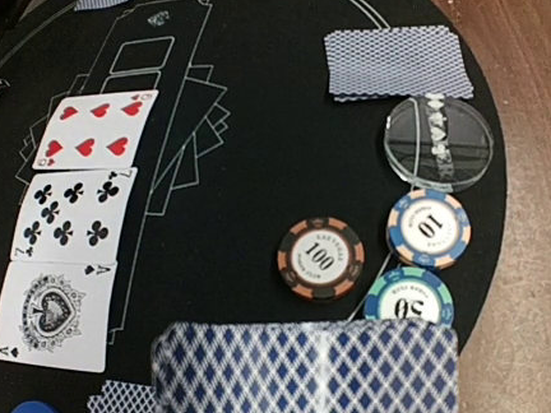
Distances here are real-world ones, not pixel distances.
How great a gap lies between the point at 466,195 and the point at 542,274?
0.057 metres

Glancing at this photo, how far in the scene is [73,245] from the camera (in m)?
0.234

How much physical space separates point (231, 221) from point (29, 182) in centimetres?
15.6

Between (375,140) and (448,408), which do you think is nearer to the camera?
(448,408)

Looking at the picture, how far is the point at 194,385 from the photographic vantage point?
6.4 cm

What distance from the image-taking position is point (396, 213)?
0.652ft

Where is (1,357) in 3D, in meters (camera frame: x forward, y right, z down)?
(0.211, -0.166, 0.085)

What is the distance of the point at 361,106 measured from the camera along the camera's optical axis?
24.1 cm

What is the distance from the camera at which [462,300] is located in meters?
0.184

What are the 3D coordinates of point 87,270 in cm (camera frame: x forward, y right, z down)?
(22.5, -10.7, 3.4)

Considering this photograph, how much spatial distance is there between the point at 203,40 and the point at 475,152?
0.656ft

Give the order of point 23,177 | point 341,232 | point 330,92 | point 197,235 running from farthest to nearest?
point 23,177 → point 330,92 → point 197,235 → point 341,232

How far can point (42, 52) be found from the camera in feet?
1.093

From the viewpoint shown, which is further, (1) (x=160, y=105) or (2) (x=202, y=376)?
(1) (x=160, y=105)

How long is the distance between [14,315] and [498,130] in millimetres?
304

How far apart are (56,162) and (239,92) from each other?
13.2 cm

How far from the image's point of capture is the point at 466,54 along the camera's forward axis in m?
0.251

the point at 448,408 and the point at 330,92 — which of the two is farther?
the point at 330,92

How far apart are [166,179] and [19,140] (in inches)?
5.67

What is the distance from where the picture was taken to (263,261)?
0.210m

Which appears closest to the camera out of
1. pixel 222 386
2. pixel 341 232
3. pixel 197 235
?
pixel 222 386

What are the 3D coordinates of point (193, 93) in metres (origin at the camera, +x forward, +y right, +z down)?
(0.269, -0.054, -0.073)

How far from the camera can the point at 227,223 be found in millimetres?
222
